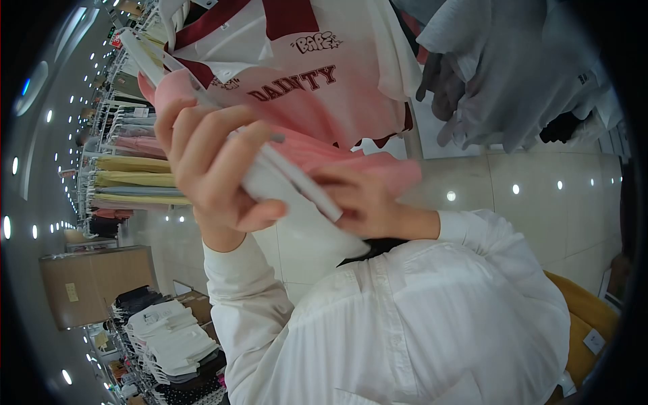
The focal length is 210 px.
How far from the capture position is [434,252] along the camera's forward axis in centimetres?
20.7

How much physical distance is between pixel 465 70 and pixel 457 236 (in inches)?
9.75

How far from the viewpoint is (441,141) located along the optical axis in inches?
23.33

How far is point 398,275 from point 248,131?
0.669 feet

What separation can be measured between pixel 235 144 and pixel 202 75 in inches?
9.60

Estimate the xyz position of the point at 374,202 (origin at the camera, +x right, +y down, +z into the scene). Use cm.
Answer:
(5.7, -0.9, 21.4)

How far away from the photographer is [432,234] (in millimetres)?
260

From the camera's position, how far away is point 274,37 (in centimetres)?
18.7

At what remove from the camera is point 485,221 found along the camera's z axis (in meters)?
0.25

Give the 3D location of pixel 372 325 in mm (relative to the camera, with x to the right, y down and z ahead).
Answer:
(51, 114, 179)

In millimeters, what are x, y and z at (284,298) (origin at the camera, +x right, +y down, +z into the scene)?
(-63, 150, 330)

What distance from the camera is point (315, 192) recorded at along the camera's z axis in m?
0.20

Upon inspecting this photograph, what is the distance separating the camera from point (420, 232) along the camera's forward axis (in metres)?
0.26

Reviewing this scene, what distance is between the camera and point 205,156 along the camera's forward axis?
102 millimetres

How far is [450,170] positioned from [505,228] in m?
1.25

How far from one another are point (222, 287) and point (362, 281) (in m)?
0.19

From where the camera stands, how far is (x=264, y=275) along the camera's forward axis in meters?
0.31

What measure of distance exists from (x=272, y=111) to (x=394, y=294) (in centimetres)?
43.1
